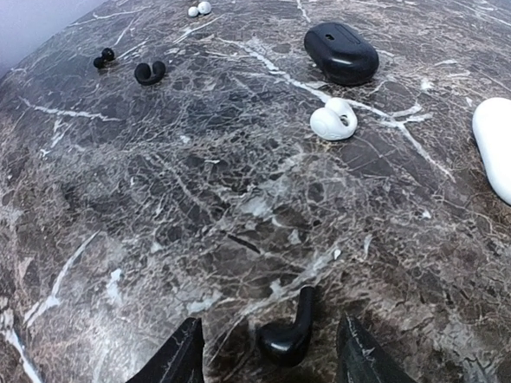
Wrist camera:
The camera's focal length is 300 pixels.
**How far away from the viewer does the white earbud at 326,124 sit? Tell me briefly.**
Depth: 145 mm.

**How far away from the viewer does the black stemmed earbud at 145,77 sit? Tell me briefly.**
Depth: 220 mm.

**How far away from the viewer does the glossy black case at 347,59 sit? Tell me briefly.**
Depth: 165 mm.

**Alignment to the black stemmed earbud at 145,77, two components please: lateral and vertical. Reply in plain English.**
103 mm left and 70 mm up to line up with the black stemmed earbud at 145,77.

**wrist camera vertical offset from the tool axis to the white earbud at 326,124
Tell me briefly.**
Go 51 mm up.

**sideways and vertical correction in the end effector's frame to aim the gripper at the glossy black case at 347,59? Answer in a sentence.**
It's 47 mm right and 83 mm up in the gripper's frame.

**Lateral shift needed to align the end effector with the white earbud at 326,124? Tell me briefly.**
About 28 mm right.

